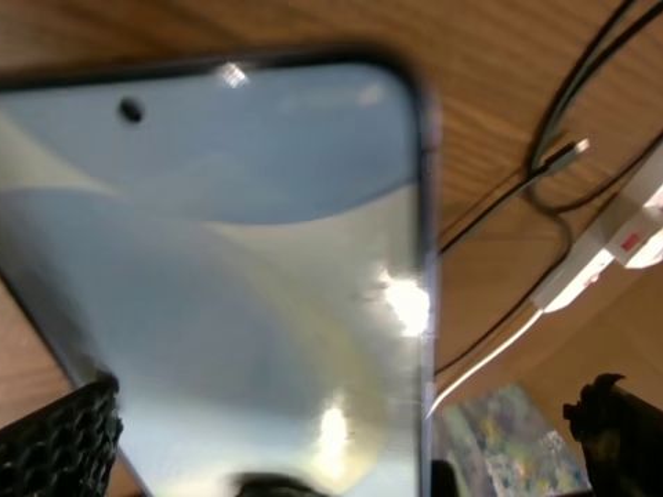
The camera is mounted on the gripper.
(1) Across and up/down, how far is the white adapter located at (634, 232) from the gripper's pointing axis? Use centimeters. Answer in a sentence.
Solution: The alignment correction needed for the white adapter located at (634, 232) in the gripper frame is 26.0 centimeters to the right and 8.5 centimeters down.
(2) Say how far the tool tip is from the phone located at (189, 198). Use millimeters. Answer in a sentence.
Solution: The distance separating the phone located at (189, 198) from the fingertips is 56 millimeters.
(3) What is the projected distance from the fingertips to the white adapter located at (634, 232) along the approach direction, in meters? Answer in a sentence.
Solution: To be level with the white adapter located at (634, 232), the gripper must still advance 0.283 meters.
